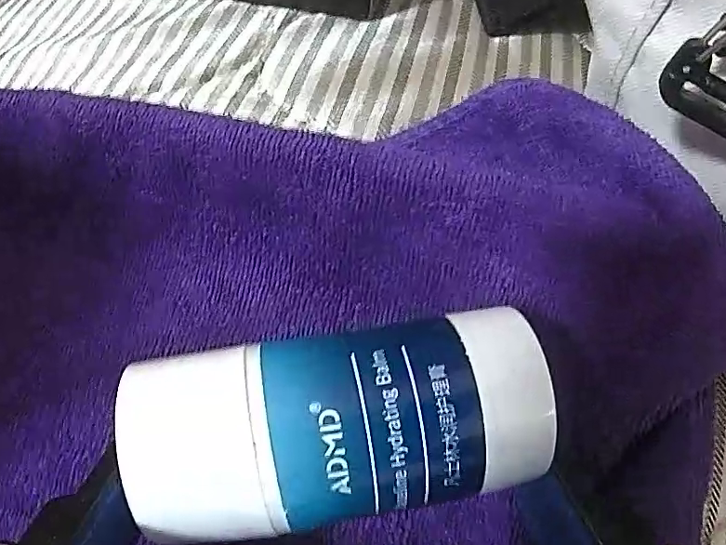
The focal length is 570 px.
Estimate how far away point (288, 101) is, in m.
0.177
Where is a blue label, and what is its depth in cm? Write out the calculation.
Pixel: (375, 418)
Endpoints: (270, 439), (478, 397)
Size in the image = sqrt((478 - 270)^2 + (439 - 397)^2) = 212 px
True size ≈ 3.5 cm
Depth = focal length * true size / size in the image = 570 * 3.5 / 212 = 9.4 cm
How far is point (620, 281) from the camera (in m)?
0.103
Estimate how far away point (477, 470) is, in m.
0.091
